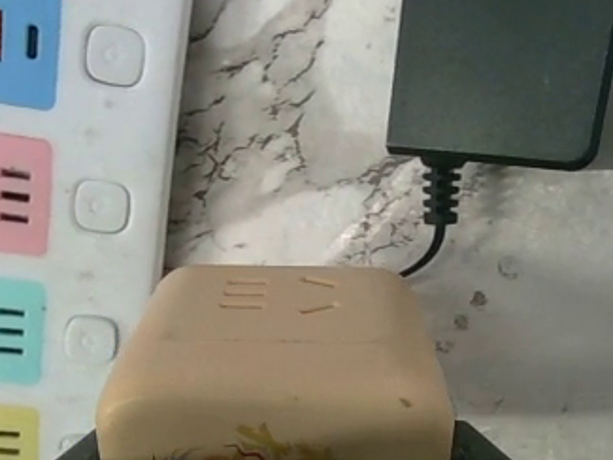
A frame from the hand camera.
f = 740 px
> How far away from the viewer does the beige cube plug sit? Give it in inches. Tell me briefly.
Approximately 4.2 inches.
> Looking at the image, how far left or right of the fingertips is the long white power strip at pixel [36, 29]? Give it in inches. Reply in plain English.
2.7 inches left to line up with the long white power strip.
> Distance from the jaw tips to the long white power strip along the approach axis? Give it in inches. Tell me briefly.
4.2 inches.
